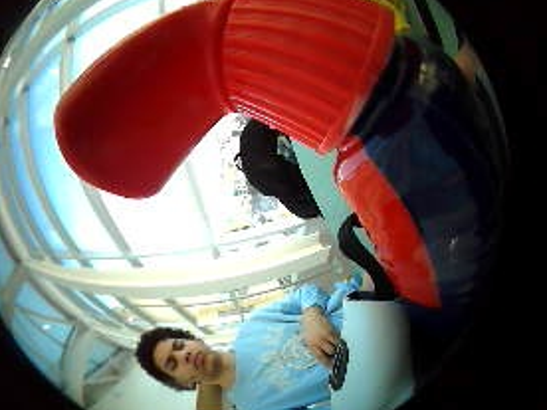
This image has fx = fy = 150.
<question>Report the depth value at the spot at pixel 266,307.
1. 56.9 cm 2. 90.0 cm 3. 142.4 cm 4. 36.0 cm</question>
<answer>1.</answer>
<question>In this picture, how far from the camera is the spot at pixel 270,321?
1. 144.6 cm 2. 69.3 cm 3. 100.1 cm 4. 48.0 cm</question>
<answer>4.</answer>
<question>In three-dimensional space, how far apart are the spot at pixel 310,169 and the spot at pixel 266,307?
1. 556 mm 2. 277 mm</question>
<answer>1.</answer>
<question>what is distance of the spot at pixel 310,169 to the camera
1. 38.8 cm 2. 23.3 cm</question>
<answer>1.</answer>
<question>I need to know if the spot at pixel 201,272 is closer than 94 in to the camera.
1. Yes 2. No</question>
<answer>1.</answer>
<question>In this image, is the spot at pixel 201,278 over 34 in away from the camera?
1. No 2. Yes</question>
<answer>2.</answer>
